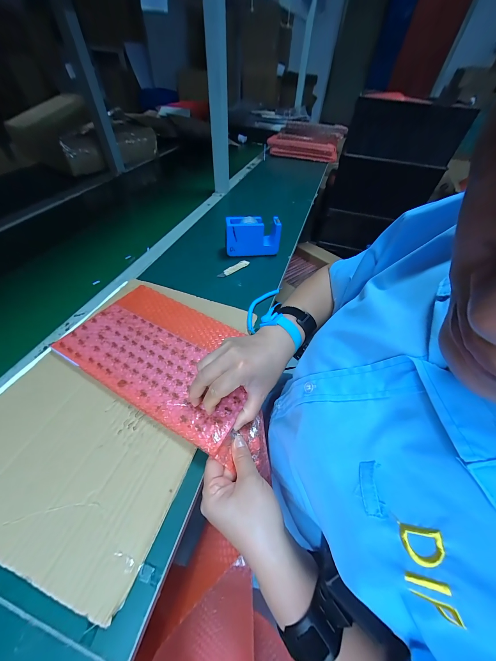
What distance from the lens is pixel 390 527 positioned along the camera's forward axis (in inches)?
5.94

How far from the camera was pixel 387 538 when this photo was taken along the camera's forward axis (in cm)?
15.0

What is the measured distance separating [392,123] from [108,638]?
1899 millimetres

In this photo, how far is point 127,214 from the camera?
2.990 ft

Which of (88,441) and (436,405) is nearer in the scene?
(436,405)

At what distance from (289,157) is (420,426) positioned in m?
1.37

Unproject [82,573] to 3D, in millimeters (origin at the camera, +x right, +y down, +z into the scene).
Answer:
(-157, 230, 228)

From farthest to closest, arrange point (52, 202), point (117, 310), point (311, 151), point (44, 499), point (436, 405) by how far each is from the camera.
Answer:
point (311, 151), point (52, 202), point (117, 310), point (44, 499), point (436, 405)

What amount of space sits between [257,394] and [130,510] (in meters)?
0.19

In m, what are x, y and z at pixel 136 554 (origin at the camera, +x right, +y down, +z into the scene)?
(-0.111, 0.223, 0.239)

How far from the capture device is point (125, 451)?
297 millimetres

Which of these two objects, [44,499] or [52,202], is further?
[52,202]

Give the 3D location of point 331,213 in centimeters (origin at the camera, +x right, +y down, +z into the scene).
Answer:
(54.1, -75.8, 155.3)

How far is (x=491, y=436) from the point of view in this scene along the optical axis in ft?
0.44

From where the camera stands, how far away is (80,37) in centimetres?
65.4

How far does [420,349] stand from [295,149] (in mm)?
1329

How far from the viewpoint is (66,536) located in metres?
0.24

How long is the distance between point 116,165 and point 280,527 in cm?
124.1

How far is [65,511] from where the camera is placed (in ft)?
0.84

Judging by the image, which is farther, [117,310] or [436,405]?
[117,310]

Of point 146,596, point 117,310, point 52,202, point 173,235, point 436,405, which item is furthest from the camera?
point 52,202

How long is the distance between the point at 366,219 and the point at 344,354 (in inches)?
63.44

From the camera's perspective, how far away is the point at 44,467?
28.2 cm
